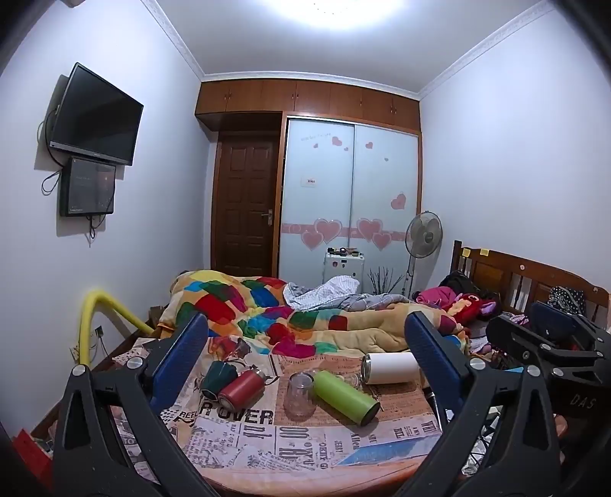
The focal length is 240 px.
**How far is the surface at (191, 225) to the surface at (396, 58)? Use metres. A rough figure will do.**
2.8 m

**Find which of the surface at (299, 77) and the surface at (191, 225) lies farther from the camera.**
the surface at (191, 225)

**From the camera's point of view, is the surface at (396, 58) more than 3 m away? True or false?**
false

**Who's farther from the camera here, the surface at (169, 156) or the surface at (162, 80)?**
the surface at (169, 156)

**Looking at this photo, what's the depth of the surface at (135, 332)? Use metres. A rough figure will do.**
1.3 m

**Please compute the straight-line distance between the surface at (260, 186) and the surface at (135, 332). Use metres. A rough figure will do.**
2.2 m

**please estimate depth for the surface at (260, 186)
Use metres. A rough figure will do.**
2.9 m

